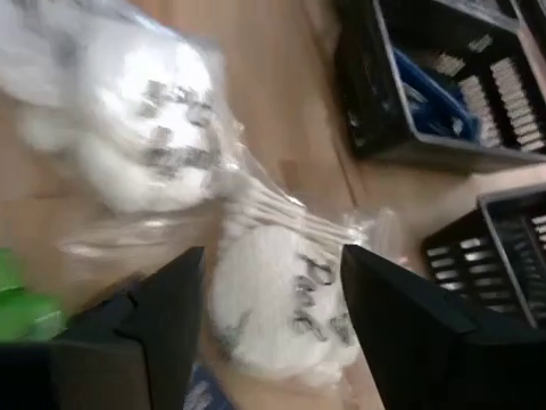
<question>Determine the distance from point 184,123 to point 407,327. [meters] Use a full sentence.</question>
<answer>distance from point 184,123 to point 407,327 is roughly 0.11 m</answer>
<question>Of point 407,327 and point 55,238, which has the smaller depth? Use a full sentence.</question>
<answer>Between point 407,327 and point 55,238, the one closer to the camera is point 407,327.</answer>
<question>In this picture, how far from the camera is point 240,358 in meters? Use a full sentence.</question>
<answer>Point 240,358 is at a depth of 0.14 m.</answer>
